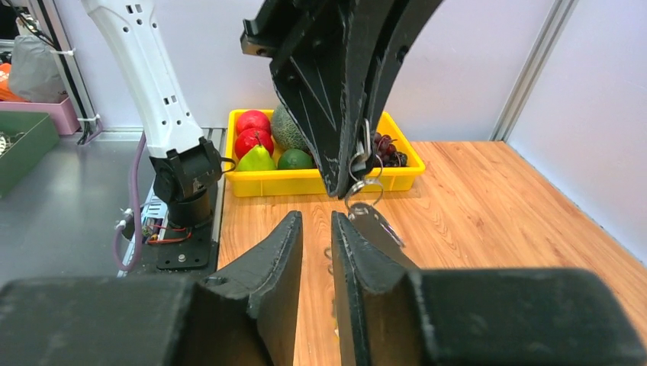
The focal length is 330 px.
So how far away from us is the point at column 294, row 239 in this picture? around 11.0 cm
Give the 3D distance separating the point at column 181, row 245 and the point at column 60, row 94. around 47.5 cm
Tell me the distance from the viewpoint to the point at column 60, row 94. around 67.9 cm
What's the z-distance of the point at column 202, row 201 from the camera? around 49.9 cm
depth of the point at column 326, row 334 around 41.3 cm
Estimate how far from the lens the point at column 181, row 245 is. around 49.2 cm
At what distance from the camera does the point at column 406, row 51 appear? around 16.5 cm
I'd like the distance from the camera to the point at column 407, row 81. around 77.8 cm
